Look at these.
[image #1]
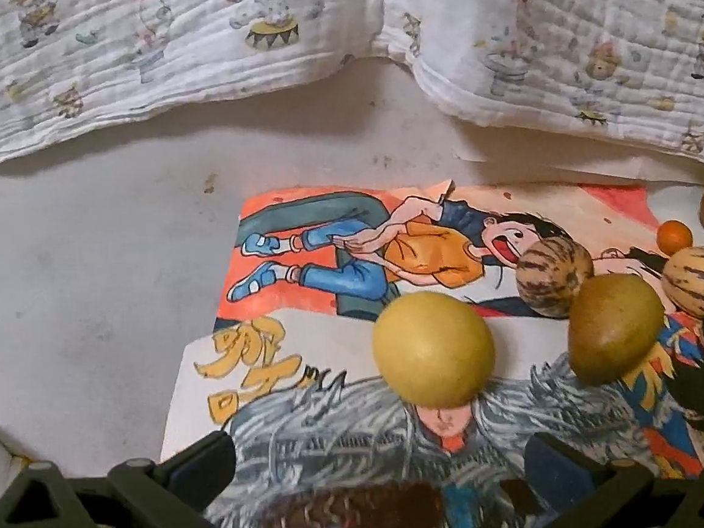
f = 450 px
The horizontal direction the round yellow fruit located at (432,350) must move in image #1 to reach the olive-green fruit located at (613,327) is right.
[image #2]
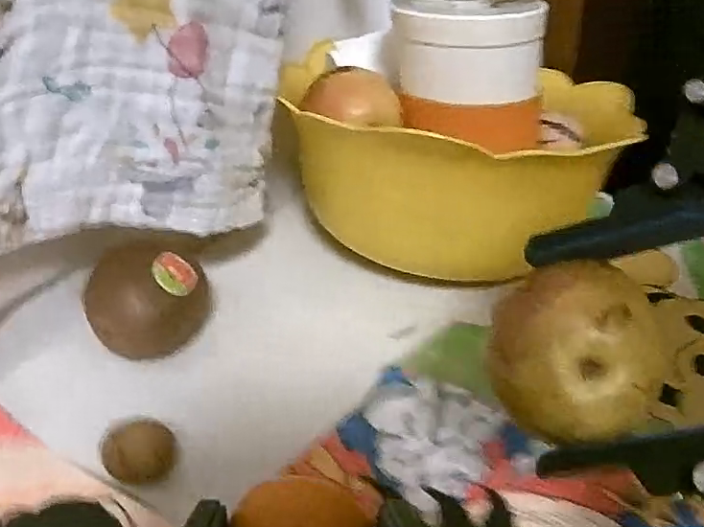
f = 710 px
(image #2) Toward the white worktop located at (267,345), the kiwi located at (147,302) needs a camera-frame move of 5.3cm right, 1.9cm down and 3.5cm forward.
